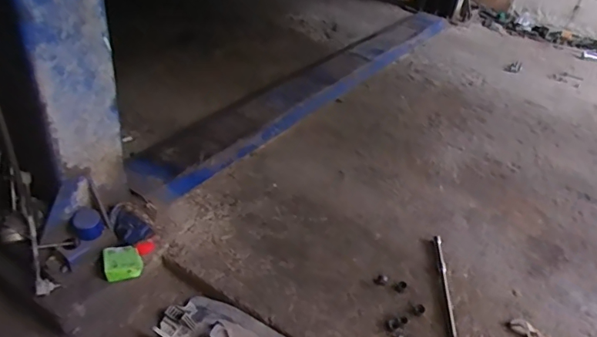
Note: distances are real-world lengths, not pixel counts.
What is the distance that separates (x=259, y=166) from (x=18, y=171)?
0.806 meters

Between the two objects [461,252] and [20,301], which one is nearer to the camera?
[20,301]

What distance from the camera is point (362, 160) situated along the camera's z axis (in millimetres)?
1798

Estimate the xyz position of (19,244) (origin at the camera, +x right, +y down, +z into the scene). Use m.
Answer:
(-0.679, 0.186, 1.128)

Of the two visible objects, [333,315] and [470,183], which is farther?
[470,183]

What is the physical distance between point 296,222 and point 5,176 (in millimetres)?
810

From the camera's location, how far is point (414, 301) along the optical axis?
1.222 meters

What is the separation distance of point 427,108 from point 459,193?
681 mm

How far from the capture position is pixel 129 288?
1201 mm

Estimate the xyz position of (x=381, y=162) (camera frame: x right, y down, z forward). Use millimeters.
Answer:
(325, -24, 1812)

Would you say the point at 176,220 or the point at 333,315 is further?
the point at 176,220

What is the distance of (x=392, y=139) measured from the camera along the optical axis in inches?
77.62

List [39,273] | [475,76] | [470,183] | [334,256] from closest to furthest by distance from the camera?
[39,273], [334,256], [470,183], [475,76]

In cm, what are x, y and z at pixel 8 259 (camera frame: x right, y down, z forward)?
(-71.8, 22.5, 114.6)

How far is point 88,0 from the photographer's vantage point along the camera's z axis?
93.1cm

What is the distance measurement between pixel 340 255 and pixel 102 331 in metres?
0.658

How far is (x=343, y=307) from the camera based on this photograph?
1200 mm

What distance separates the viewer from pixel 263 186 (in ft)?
5.352

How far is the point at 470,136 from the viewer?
6.834 feet

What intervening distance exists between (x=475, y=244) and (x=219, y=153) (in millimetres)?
927

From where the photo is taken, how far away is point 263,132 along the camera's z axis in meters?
1.901

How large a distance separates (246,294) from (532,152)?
147.4cm

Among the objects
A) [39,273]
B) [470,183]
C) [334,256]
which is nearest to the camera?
[39,273]
